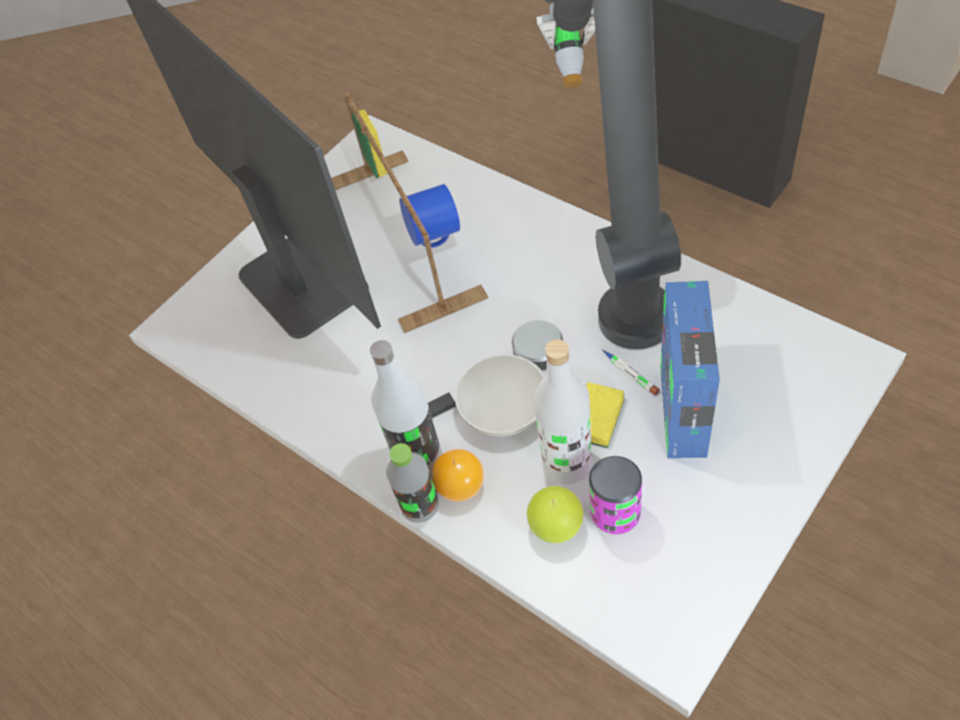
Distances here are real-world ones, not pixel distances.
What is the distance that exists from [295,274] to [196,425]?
1.217m

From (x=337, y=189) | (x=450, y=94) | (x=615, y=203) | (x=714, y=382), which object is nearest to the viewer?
(x=714, y=382)

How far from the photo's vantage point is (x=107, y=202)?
3.315 meters

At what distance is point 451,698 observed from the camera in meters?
2.198

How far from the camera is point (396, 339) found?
1632 millimetres

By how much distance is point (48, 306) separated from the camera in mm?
3063

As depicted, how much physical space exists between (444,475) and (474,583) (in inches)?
40.74

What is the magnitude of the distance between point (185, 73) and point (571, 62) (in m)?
0.607

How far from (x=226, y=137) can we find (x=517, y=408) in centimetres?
63.6

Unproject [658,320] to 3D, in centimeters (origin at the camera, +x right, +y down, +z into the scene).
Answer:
(29.1, -6.4, 154.6)

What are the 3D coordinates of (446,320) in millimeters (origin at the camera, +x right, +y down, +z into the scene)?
(-58, -69, 1643)

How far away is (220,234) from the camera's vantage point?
3158 millimetres

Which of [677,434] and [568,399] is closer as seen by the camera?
[568,399]

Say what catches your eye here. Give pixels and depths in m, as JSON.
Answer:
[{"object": "sponge", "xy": [367, 147], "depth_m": 1.736}]

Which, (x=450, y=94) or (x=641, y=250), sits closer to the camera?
(x=641, y=250)

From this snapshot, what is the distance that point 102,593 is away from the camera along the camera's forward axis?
245.6cm

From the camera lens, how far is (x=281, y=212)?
1.514 metres

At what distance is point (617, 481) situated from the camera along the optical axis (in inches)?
51.42
